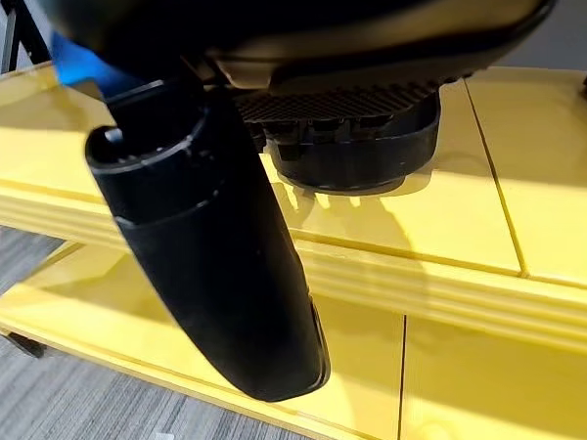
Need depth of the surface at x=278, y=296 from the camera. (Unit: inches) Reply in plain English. The surface at x=278, y=296 lies at roughly 2.9 inches from the camera.
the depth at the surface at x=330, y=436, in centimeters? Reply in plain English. The surface at x=330, y=436 has a depth from the camera of 43.4 centimeters.
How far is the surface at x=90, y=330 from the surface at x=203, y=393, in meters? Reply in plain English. The 3D distance between the surface at x=90, y=330 and the surface at x=203, y=393 comes to 0.299 meters.
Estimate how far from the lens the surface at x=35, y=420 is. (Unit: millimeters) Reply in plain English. The surface at x=35, y=420 has a depth from the camera of 647 millimeters.
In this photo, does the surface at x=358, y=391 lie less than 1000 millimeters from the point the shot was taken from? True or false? true
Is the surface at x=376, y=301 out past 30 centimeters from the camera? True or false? false
